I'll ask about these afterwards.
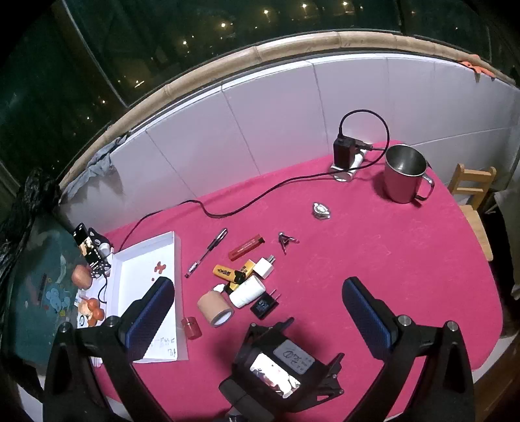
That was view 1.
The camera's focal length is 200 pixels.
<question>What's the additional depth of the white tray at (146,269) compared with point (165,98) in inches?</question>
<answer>4.5 inches.</answer>
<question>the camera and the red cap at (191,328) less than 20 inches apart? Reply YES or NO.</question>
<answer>YES.</answer>
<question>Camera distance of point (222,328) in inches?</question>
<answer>13.1 inches.</answer>
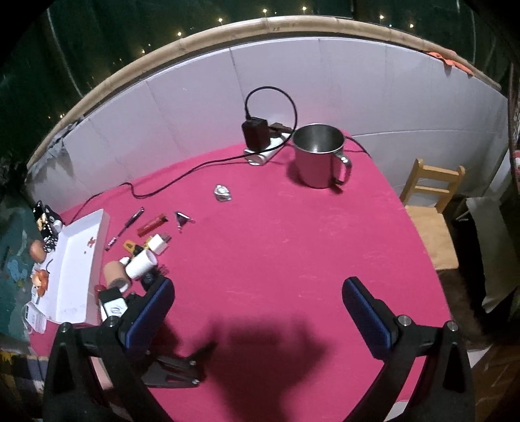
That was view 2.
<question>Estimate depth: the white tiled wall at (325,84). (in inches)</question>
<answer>15.0 inches.</answer>
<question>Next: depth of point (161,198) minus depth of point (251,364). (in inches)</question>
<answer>8.4 inches.</answer>
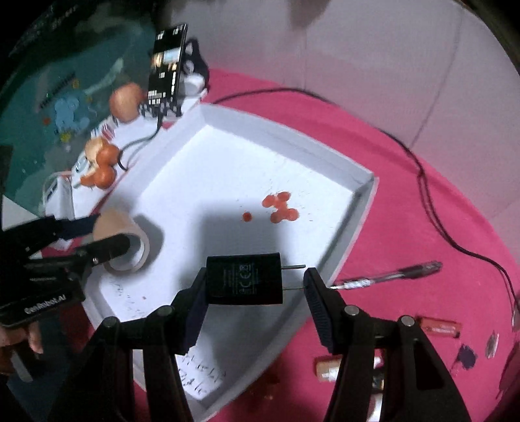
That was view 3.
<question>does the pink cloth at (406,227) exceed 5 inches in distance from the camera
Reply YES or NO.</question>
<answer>YES.</answer>
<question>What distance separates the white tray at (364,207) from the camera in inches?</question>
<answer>6.4 inches.</answer>
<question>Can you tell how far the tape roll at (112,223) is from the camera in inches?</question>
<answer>5.8 inches.</answer>
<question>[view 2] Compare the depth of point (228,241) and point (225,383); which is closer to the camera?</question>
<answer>Point (225,383).</answer>
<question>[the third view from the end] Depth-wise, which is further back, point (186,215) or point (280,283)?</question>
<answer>Point (186,215).</answer>
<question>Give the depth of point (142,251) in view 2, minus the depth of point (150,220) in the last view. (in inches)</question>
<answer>3.7 inches.</answer>
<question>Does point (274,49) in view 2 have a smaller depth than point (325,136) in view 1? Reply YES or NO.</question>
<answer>YES.</answer>
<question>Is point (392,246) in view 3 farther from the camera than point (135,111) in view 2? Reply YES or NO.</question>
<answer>NO.</answer>
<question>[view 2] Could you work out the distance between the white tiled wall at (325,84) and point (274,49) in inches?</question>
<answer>5.9 inches.</answer>
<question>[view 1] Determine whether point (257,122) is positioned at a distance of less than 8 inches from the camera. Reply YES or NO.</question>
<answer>NO.</answer>
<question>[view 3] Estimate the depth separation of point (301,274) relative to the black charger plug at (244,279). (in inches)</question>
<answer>3.2 inches.</answer>
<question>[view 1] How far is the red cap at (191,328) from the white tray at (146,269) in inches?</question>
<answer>9.0 inches.</answer>
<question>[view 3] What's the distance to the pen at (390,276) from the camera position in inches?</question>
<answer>6.5 inches.</answer>
